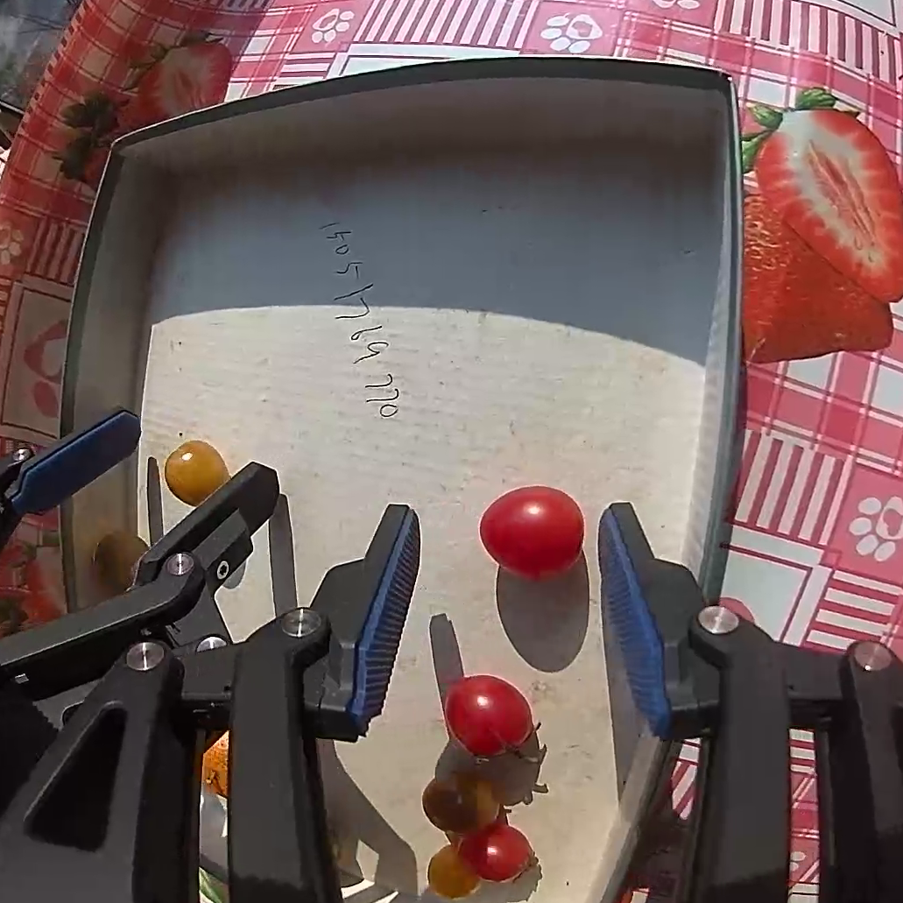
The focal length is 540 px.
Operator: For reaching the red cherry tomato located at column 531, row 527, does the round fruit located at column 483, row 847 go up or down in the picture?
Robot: Up
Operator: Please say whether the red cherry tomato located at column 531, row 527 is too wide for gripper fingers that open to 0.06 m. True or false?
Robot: False
